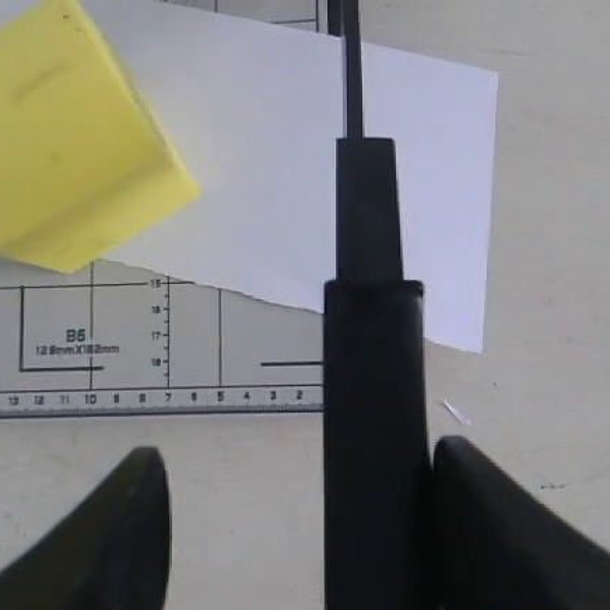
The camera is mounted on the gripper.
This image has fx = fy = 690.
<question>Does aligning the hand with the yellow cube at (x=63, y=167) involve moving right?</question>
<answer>no</answer>
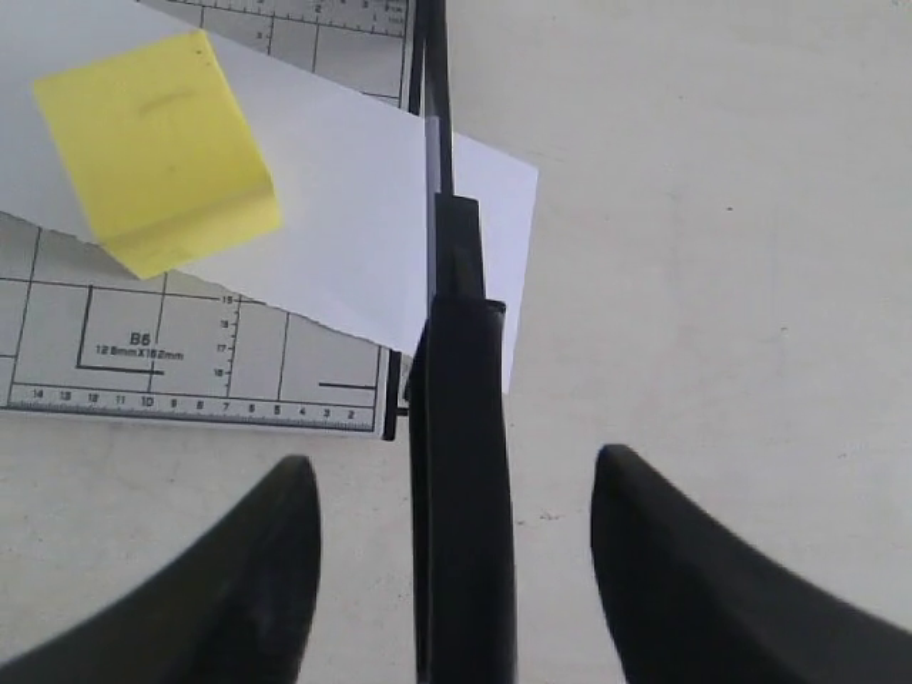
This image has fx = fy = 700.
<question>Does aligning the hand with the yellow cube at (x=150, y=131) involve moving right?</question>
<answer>no</answer>
